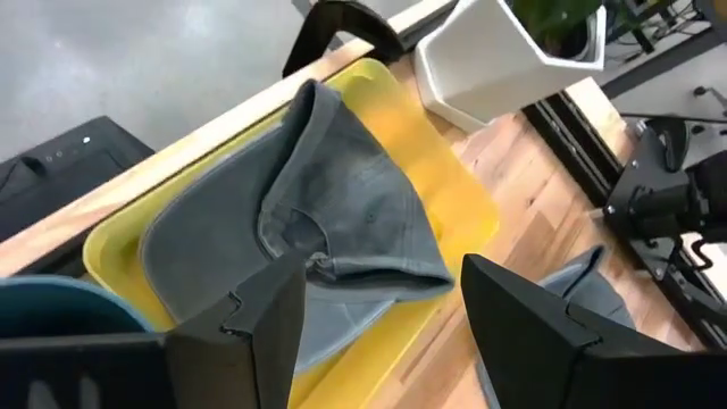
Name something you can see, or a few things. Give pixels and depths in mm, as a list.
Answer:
- white planter [499,57]: 320 mm

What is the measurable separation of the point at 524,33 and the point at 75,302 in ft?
1.105

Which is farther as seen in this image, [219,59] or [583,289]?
[219,59]

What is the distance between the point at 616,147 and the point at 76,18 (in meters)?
1.350

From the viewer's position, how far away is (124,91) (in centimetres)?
101.6

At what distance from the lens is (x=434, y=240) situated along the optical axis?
0.331m

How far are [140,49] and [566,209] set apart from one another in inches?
46.88

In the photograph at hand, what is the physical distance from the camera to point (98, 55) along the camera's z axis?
1.018 m

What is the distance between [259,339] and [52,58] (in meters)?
1.288

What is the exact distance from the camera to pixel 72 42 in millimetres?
998

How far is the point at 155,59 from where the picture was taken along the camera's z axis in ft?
3.522

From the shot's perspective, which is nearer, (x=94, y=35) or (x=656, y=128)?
(x=656, y=128)

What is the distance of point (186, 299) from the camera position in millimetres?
255

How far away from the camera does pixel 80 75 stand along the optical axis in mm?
985

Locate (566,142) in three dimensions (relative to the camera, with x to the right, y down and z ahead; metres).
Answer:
(0.261, -0.085, 0.476)

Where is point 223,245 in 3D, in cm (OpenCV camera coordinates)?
(-10.4, 2.8, 26.6)

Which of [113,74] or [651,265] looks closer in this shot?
[651,265]

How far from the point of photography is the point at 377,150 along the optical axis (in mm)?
343
